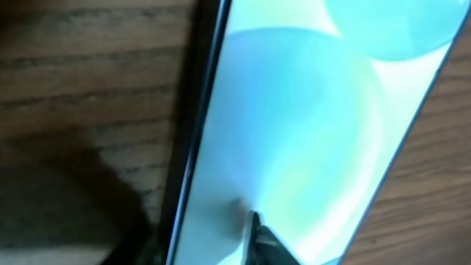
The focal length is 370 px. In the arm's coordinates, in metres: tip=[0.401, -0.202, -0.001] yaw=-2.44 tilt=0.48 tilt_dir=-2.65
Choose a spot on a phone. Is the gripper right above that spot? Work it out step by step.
Phone: at (332, 18)
Spot straight below the gripper: (199, 239)
Gap right in the picture ≈ 0.030 m
Gap up in the picture ≈ 0.054 m
Picture right, in the arm's axes = (cos(yaw), sin(yaw)) = (cos(-2.44), sin(-2.44)) = (-0.764, -0.645)
Picture up, in the arm's axes = (-sin(yaw), cos(yaw)) = (0.645, -0.764)
Move = gap right × picture right + gap up × picture up = 0.030 × (-0.764, -0.645) + 0.054 × (0.645, -0.764) = (0.012, -0.061) m
Goal = tip + move = (0.401, -0.202) + (0.012, -0.061) = (0.413, -0.263) m
Distance to move = √(0.012² + (-0.061)²) = 0.062 m
Lined up (within 0.02 m)? 0.062 ≥ 0.02, so no
